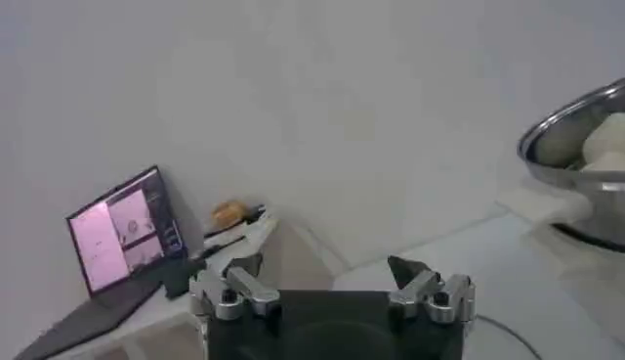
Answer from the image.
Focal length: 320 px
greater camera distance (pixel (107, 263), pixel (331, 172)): Pixel (107, 263).
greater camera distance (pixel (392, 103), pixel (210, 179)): Pixel (210, 179).
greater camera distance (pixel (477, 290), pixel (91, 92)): Pixel (91, 92).
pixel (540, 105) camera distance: 60.1 cm.
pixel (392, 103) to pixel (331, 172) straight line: 20.1 cm.
